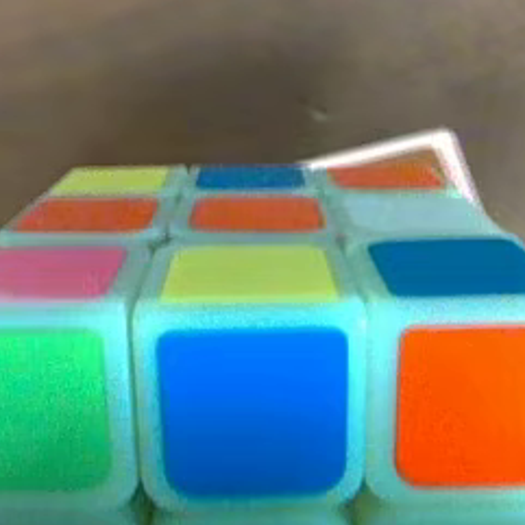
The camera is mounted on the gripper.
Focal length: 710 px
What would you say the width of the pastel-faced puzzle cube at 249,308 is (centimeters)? It's about 1.9 cm across.
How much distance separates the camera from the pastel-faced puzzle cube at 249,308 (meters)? I'd estimate 0.057 m.
